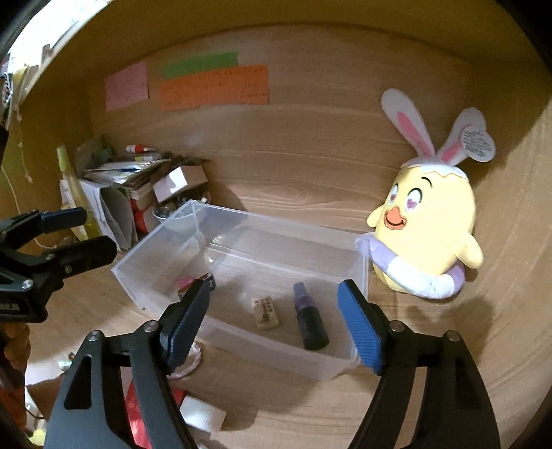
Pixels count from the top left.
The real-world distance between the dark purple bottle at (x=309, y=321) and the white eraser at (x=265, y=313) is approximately 0.052 m.
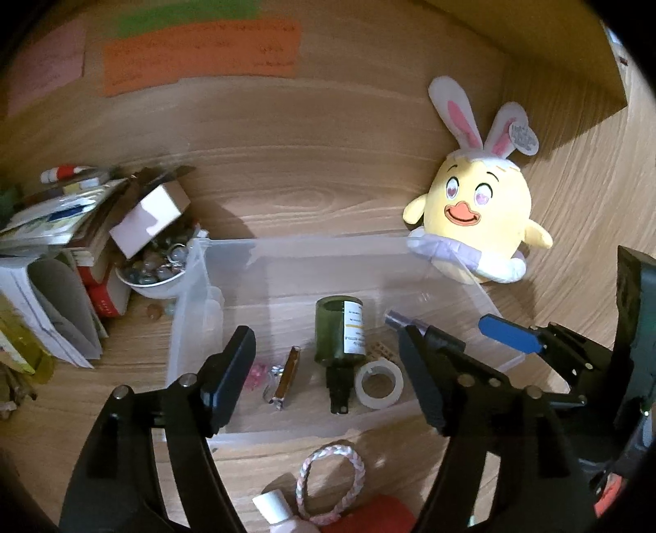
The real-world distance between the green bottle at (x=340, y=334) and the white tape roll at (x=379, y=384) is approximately 0.061 m.
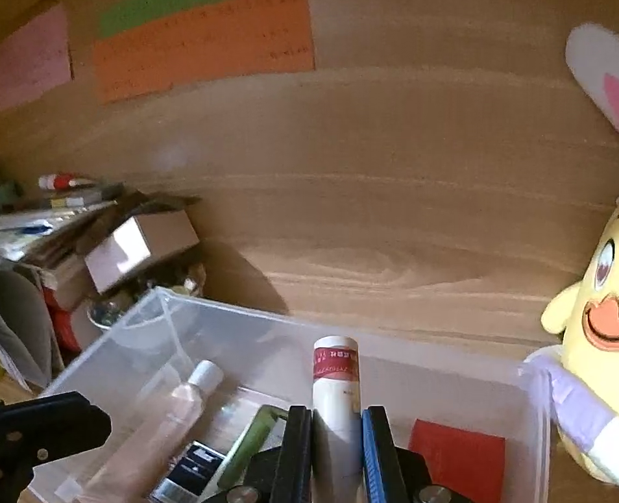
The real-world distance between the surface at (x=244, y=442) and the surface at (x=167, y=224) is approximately 0.195 m.
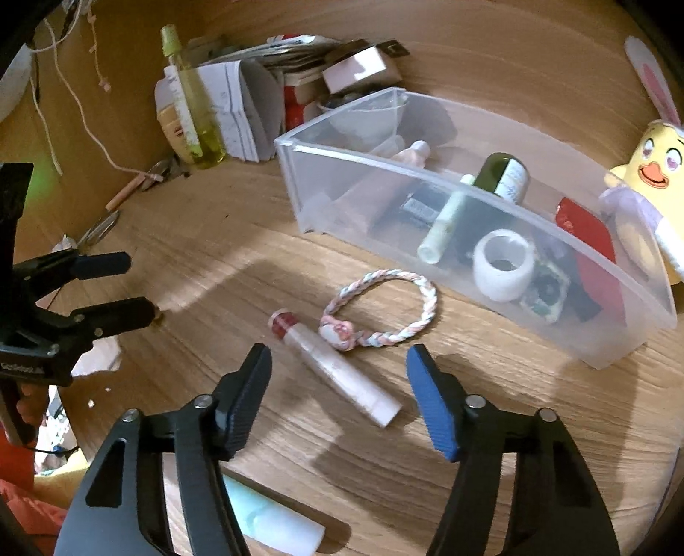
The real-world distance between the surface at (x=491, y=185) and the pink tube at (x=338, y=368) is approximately 0.151 m.
